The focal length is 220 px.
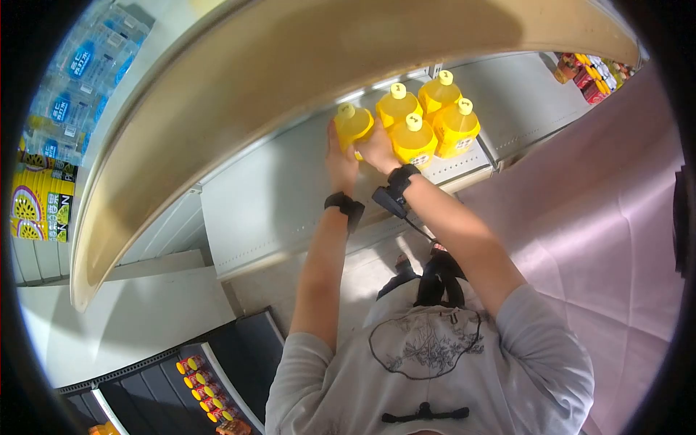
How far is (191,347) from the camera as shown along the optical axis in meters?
0.77

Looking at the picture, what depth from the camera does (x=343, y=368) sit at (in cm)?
20.9

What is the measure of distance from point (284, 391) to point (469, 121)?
1.725 ft

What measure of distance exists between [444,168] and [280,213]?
1.493ft

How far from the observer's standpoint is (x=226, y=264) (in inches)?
24.78

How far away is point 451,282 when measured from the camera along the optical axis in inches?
16.95

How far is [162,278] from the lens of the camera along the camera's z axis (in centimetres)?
93.4

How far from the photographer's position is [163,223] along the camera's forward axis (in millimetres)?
759

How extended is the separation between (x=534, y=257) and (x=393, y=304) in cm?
53.4

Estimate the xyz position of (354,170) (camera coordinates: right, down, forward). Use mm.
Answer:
(5, -103, 445)

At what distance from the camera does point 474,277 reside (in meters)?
0.26

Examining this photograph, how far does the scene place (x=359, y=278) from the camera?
1.30 metres

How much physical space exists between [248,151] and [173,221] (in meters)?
0.60

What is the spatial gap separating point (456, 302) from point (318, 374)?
0.954 ft

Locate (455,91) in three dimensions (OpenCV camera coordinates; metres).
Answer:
(0.226, -0.283, 0.387)

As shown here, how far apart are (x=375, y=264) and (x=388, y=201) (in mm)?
980

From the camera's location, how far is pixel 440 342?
0.21 metres

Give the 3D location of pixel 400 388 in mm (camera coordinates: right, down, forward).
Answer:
(49, 168, 175)
